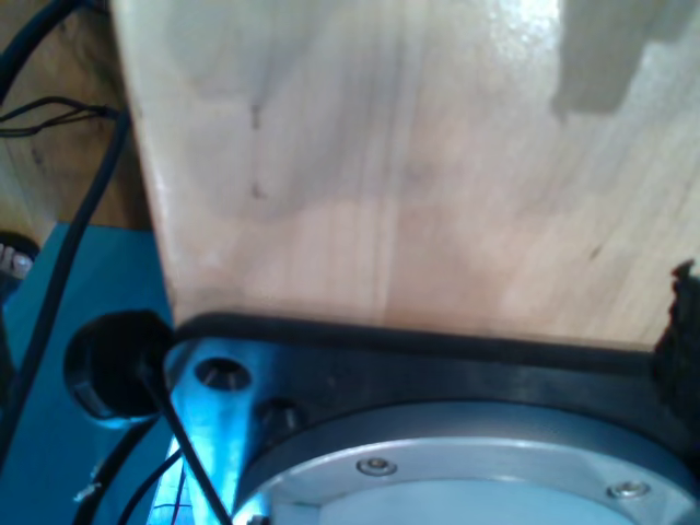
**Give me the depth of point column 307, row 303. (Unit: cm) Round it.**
13

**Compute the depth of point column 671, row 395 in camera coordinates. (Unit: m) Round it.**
0.13

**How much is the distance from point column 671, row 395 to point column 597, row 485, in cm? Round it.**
3

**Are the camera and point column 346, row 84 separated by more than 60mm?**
yes

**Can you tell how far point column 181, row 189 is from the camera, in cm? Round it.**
11

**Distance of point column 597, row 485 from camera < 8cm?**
no

